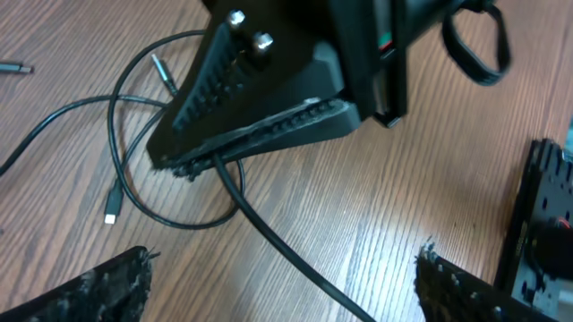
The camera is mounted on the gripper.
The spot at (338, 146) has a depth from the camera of 0.338 meters.
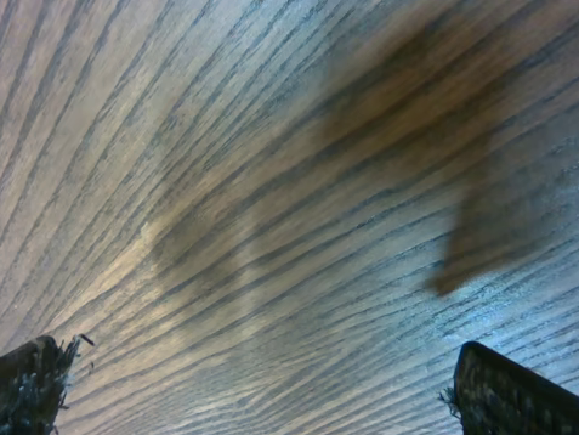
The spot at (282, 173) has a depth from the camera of 0.108 meters.
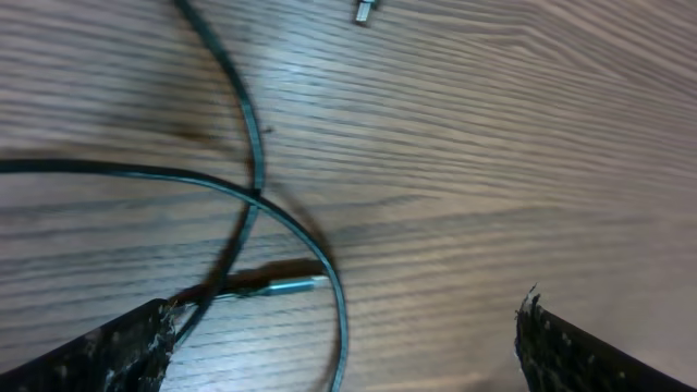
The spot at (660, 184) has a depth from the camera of 0.239 meters.
